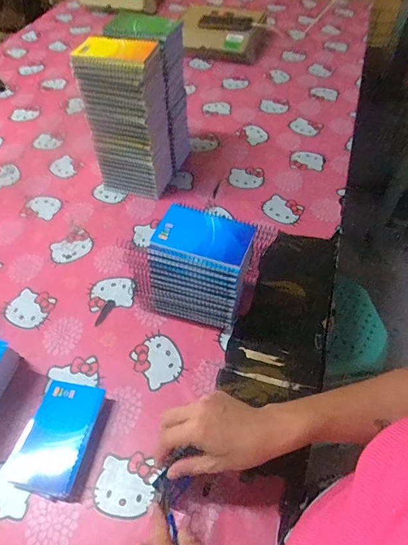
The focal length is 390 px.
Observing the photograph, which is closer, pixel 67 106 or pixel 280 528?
pixel 280 528

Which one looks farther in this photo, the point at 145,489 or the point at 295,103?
the point at 295,103

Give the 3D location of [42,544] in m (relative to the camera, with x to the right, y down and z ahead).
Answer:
(-0.194, 0.326, 0.469)

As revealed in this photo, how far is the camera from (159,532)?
398 mm

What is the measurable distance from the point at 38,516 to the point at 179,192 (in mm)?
632

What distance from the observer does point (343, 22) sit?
1.61 metres

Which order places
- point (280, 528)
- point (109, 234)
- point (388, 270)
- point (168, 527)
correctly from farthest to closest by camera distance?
point (388, 270), point (109, 234), point (280, 528), point (168, 527)

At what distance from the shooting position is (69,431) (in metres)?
0.53

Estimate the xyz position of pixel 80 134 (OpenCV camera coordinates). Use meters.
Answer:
(-0.319, -0.355, 0.994)

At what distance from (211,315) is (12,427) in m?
0.33

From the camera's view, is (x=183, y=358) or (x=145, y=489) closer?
(x=145, y=489)

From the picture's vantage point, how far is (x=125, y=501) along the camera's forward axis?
0.50 metres

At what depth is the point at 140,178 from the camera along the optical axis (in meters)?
0.81

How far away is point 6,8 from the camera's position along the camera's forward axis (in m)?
2.07

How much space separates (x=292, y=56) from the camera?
1.29 m

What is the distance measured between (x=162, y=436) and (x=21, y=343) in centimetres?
33.2

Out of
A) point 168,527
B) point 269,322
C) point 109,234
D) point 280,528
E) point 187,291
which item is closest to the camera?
point 168,527

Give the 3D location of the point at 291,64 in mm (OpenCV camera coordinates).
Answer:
(285, -673, 1250)

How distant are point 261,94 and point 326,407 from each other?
0.97 m

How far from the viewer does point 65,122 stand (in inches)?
41.25

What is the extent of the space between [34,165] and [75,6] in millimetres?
1127

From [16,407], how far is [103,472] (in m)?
0.17

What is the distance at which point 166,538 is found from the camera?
39.3 cm
